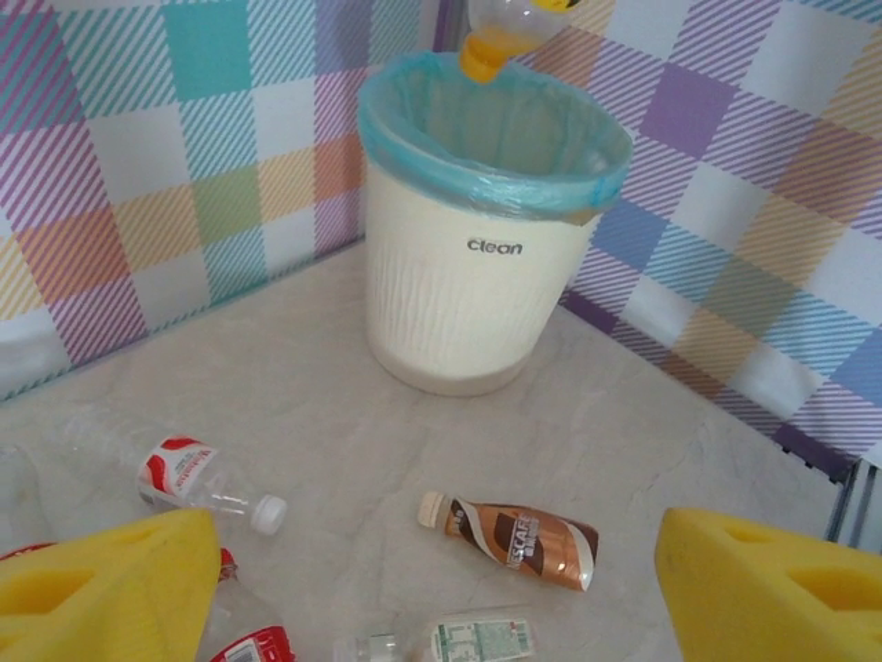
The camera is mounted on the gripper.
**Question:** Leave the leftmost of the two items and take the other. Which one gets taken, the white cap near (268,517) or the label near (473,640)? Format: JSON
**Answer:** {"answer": "the label"}

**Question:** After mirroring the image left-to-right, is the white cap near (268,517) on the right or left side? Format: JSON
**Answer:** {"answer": "right"}

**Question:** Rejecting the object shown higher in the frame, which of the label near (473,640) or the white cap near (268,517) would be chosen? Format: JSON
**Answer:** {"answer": "the label"}

